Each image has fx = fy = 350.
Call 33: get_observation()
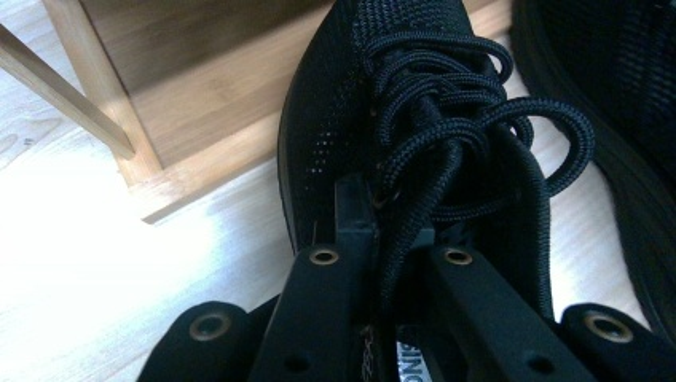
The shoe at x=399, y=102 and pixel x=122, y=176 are 172 millimeters apart.
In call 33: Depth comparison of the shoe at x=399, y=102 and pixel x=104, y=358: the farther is pixel x=104, y=358.
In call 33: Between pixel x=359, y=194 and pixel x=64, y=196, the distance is 185 millimeters.
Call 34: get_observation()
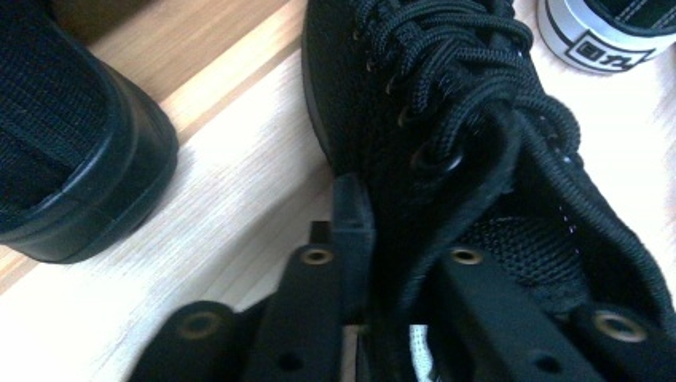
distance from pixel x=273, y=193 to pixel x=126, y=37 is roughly 125 millimeters
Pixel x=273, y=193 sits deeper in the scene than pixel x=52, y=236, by 45 millimeters.
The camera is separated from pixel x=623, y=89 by 185 millimeters.
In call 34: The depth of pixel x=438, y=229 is 76 millimeters.
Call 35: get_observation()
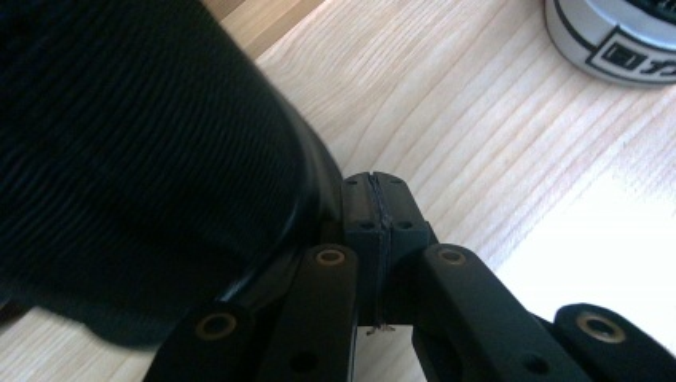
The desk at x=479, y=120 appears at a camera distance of 135 millimeters.
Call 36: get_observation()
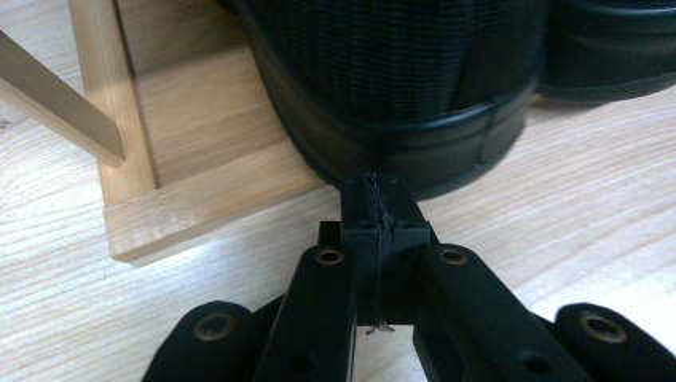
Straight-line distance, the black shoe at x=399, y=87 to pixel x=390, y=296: 49 millimeters.
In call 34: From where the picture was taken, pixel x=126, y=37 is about 193 millimeters away.
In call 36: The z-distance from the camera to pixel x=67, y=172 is 146 millimeters.
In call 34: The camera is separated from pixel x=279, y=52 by 187 millimeters.
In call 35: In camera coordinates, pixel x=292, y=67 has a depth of 155 millimeters.
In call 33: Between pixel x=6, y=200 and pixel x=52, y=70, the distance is 98 millimeters.
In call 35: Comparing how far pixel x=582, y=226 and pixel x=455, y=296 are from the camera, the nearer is pixel x=455, y=296.
